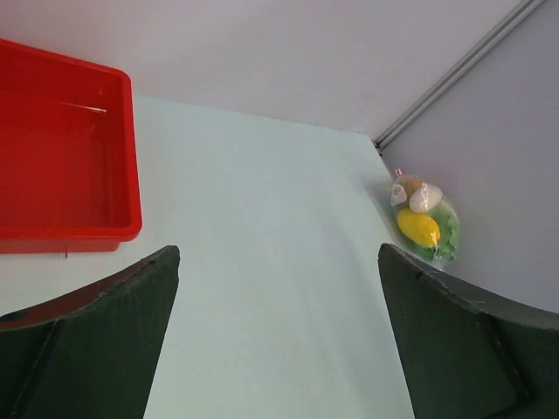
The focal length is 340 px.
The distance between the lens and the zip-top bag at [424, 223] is 748 mm.
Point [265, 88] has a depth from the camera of 721 mm.
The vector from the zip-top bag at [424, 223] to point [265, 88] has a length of 449 mm.
